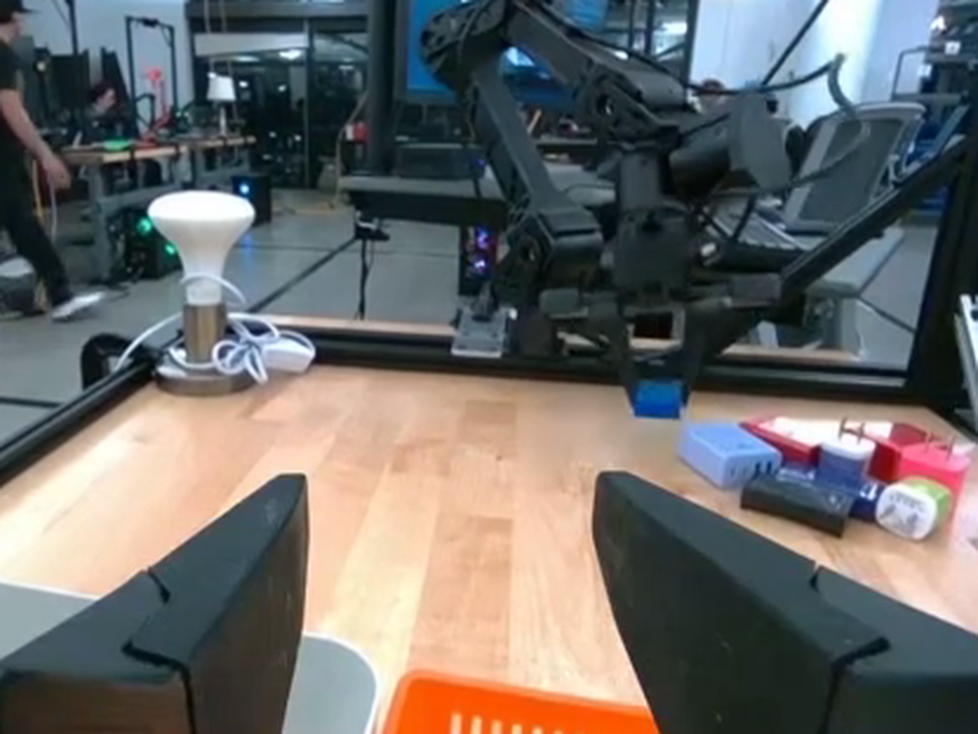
Which way should the end effector shift to line up with the orange tray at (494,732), left or right?
right
What depth would a depth sensor at the camera report for the orange tray (inches)? Number only.
10.0
